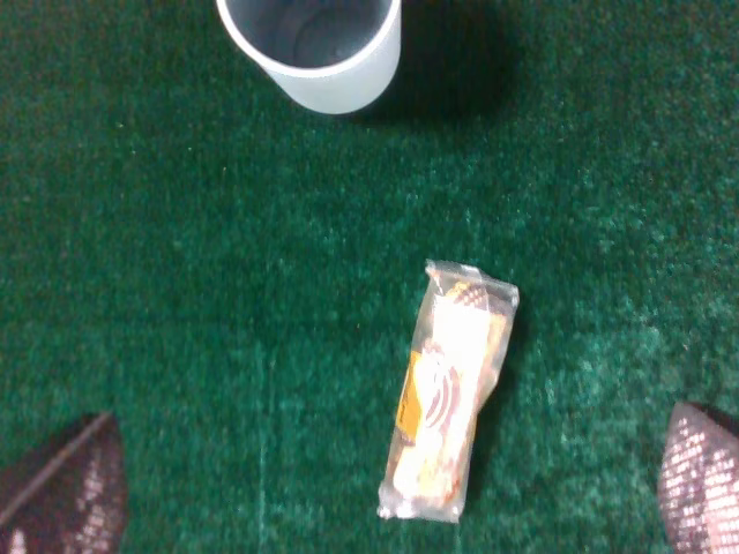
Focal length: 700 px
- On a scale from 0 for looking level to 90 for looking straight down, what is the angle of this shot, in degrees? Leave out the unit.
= 86
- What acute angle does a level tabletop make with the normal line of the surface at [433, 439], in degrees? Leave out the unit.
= 88
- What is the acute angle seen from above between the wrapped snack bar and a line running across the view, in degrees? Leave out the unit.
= 78
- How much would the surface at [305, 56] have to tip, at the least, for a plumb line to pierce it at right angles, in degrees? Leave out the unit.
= 1
